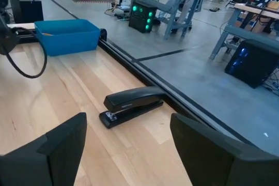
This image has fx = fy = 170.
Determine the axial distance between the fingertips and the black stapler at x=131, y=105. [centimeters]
20.2 cm
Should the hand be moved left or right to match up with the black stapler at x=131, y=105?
Right
